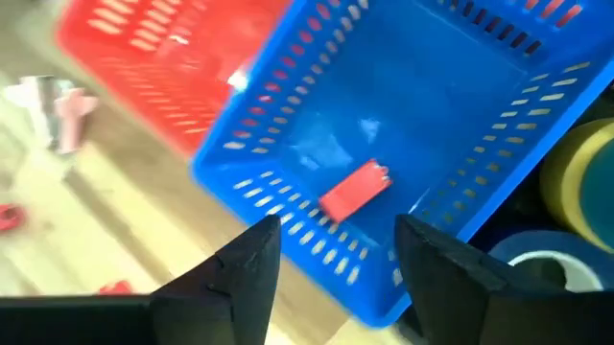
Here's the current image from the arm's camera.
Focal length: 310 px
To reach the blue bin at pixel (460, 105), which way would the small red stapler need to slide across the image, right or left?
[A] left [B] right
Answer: B
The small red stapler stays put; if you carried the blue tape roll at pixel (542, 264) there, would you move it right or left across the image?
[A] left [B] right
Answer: A
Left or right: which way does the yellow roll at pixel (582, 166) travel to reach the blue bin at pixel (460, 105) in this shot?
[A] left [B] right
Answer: A
